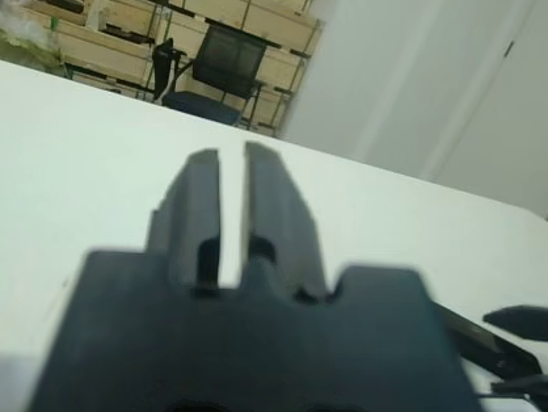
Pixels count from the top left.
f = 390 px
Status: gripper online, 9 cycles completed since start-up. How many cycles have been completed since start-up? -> The gripper has completed 9 cycles since start-up.
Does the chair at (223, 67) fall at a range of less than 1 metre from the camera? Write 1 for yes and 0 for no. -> 0
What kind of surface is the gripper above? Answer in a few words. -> A plain white tabletop
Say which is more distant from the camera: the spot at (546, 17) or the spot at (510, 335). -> I'd go with the spot at (546, 17).
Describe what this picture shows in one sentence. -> A dark two-fingered gripper reaches over a white table, with an office chair and stacked wooden crates or pallets in the background.
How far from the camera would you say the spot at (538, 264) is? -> Close to 0.57 metres.
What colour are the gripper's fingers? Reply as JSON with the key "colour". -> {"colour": "black"}
